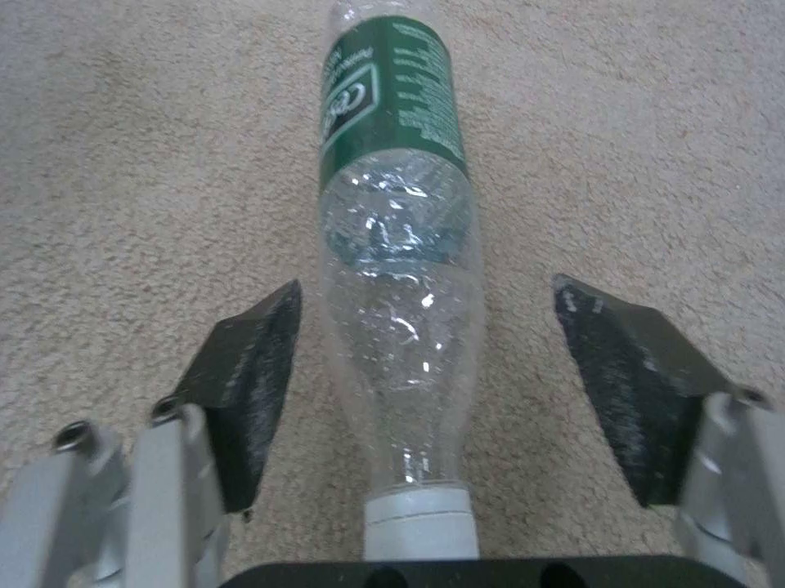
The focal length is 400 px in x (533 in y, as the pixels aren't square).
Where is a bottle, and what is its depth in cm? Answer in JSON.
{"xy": [396, 269], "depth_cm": 11.8}
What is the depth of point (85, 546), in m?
0.065
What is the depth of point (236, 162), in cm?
19.8
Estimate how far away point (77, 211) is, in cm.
18.2
